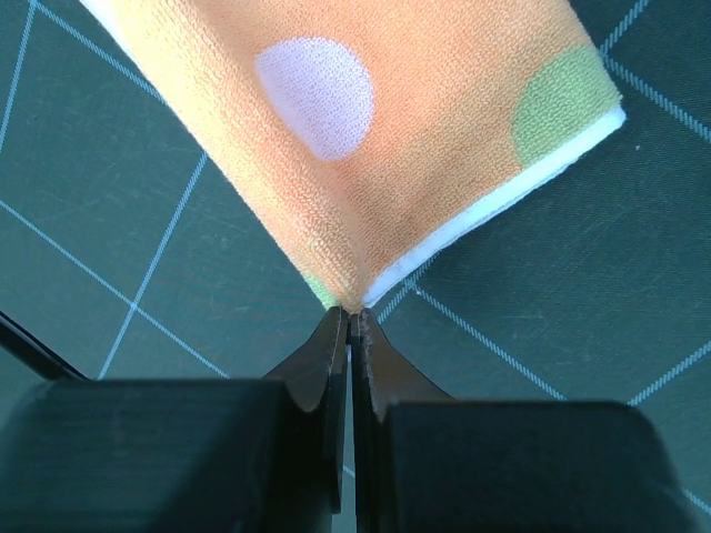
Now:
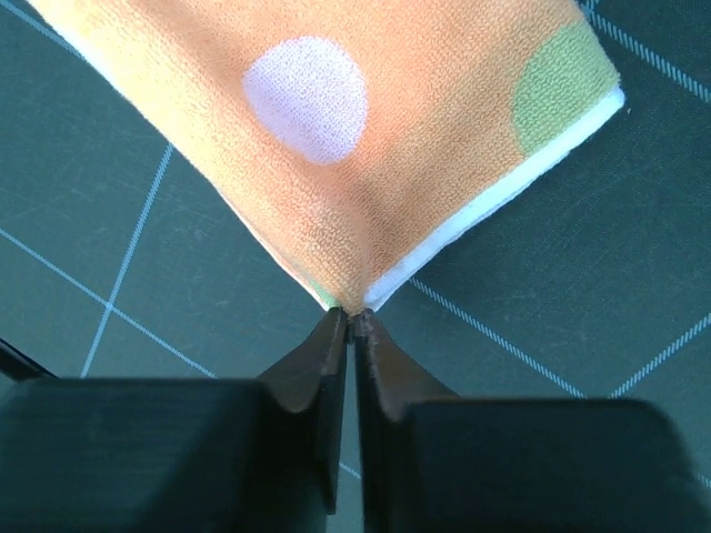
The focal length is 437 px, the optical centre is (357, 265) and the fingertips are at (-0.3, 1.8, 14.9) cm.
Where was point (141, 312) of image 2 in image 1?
[164, 313]
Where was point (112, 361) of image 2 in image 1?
[133, 359]
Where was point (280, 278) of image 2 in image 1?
[299, 287]
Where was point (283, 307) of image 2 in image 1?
[301, 315]
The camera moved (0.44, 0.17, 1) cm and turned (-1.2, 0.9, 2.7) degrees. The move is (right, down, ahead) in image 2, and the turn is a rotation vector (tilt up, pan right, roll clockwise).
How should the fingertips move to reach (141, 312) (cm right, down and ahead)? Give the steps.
Match in image 1: (164, 313)
Lens distortion: small
Corrected for the turn = (164, 313) rotated by (1.2, -0.9, -2.7) degrees = (158, 313)
Disparity in x = 158 - 141 = 17 px
Pixels from centre = 158 - 357 = -199 px
Depth = (focal length × move right - pixels from centre × move ahead) / disparity = (437 × 0.44 - (-199) × 1) / 17 = (192.28 - (-199)) / 17 = 391.28 / 17 = 23.0 cm
Right of the camera = (x - centre x) × depth / focal length = (141 - 357) × 23.0 / 437 = -11.4 cm
Down from the camera = (y - centre y) × depth / focal length = (312 - 265) × 23.0 / 437 = 2.5 cm
Offset = (right, down, depth) - fingertips = (-11.4, 2.5, 23.0) - (-0.3, 1.8, 14.9) = (-11.1, 0.7, 8.1) cm
Between the fingers? no
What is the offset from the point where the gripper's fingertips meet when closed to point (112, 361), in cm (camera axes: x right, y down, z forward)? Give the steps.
Match in image 1: (133, 359)
Lens distortion: small
Corrected for the turn = (133, 359) rotated by (1.2, -0.9, -2.7) degrees = (130, 361)
Disparity in x = 130 - 112 = 18 px
Pixels from centre = 130 - 357 = -227 px
Depth = (focal length × move right - pixels from centre × move ahead) / disparity = (437 × 0.44 - (-227) × 1) / 18 = (192.28 - (-227)) / 18 = 419.28 / 18 = 23.3 cm
Right of the camera ≈ -13.2 cm
Down from the camera ≈ 5.2 cm
Offset = (right, down, depth) - fingertips = (-13.2, 5.2, 23.3) - (-0.3, 1.8, 14.9) = (-12.9, 3.4, 8.4) cm
Between the fingers? no
